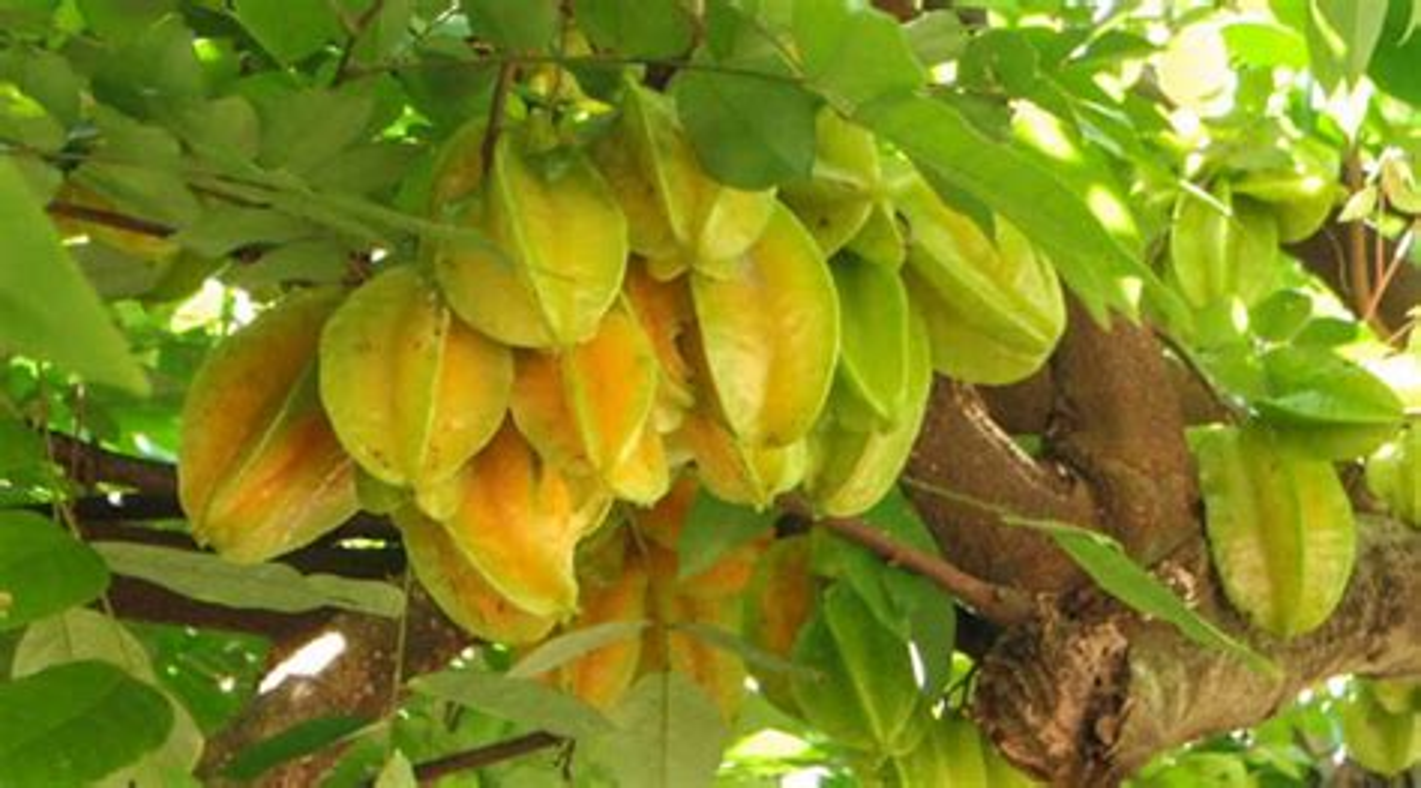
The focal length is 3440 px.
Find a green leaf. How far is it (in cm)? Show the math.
Position in the image: (250, 582)
Edges: (94, 546), (403, 606)
Size in the image = sqrt((403 - 94)^2 + (606 - 546)^2) = 315 px
Real size: about 11.9 cm
Distance from the camera = focal length * real size / size in the image = 3440 * 11.9 / 315 = 130.0 cm
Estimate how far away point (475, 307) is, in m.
1.159
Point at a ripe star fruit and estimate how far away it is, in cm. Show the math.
Position in the image: (265, 438)
Edges: (253, 561), (283, 301)
Size in the image = sqrt((283 - 253)^2 + (561 - 301)^2) = 262 px
Real size: about 9.2 cm
Distance from the camera = focal length * real size / size in the image = 3440 * 9.2 / 262 = 120.8 cm
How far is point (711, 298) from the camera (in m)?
1.185
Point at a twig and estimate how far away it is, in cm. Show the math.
Position in the image: (927, 567)
Edges: (786, 501), (1032, 615)
Size in the image = sqrt((1032 - 786)^2 + (615 - 501)^2) = 271 px
Real size: about 12.0 cm
Distance from the camera = focal length * real size / size in the image = 3440 * 12.0 / 271 = 152.3 cm
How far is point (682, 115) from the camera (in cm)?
116.9
